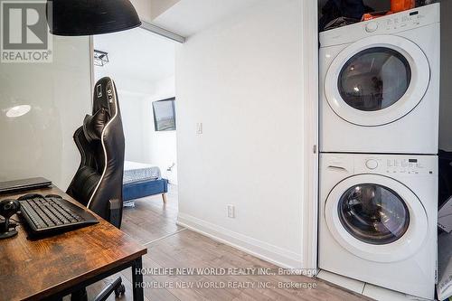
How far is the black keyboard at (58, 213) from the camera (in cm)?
81.0
